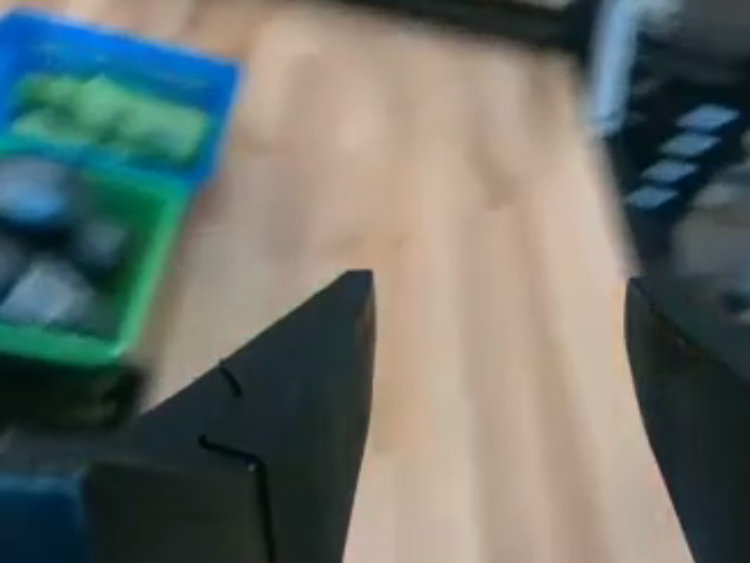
Looking through the camera, the blue bin at 95,99 is about 0.48 meters away.
To line up with the blue bin at 95,99, the gripper must shift left.
